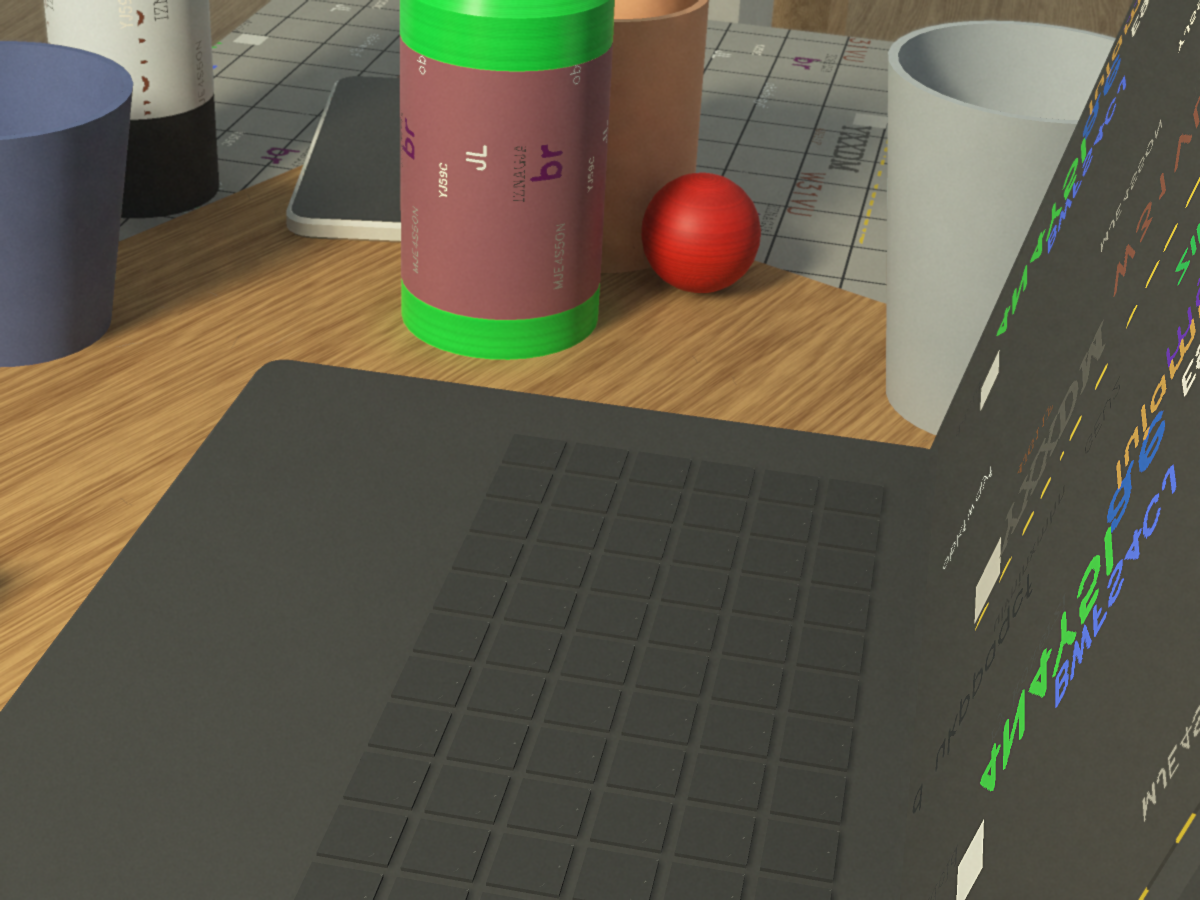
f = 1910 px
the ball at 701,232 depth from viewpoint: 26 inches
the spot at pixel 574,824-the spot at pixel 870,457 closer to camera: the spot at pixel 574,824
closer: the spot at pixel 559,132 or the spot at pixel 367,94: the spot at pixel 559,132
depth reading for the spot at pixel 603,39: 24 inches
